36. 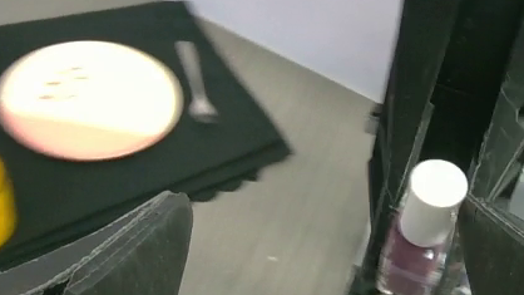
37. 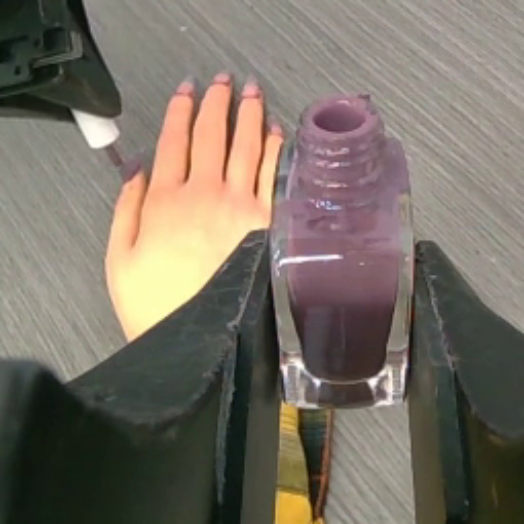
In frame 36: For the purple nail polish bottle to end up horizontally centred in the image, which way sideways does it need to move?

left

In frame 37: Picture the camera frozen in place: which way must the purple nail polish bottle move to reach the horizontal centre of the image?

left

